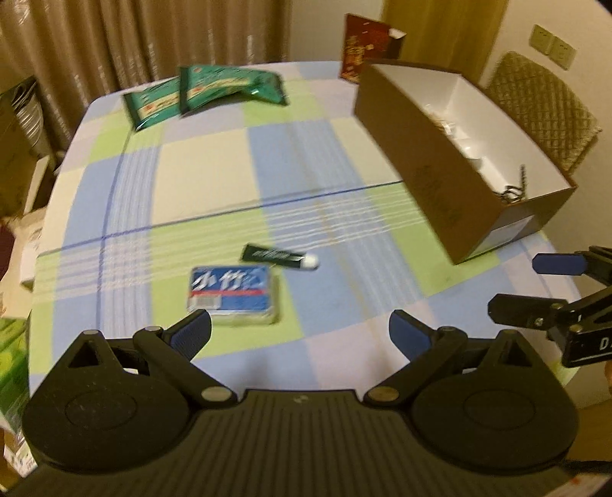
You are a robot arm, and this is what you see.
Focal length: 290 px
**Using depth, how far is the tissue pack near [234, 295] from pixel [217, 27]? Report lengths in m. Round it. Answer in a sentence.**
They're about 1.42 m apart.

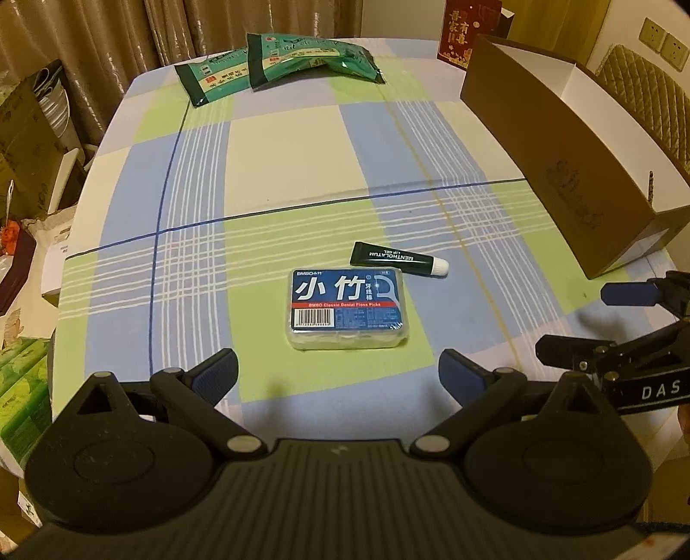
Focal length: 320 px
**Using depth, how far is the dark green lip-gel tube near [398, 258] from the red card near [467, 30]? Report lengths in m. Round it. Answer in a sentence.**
They're about 0.47 m apart.

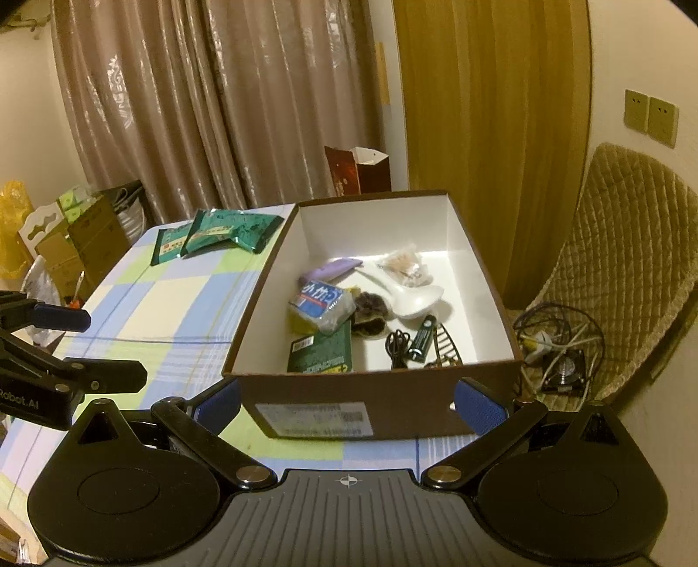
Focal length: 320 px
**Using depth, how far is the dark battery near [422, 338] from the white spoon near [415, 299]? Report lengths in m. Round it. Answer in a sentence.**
They're about 0.06 m apart.

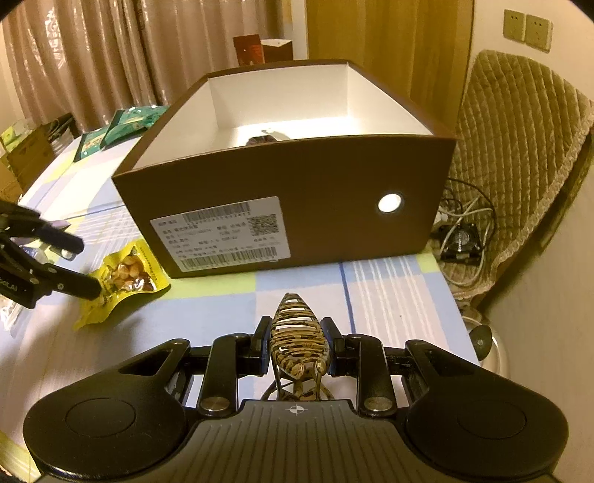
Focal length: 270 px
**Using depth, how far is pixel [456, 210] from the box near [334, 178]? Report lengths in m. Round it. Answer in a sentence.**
They're about 0.66 m apart.

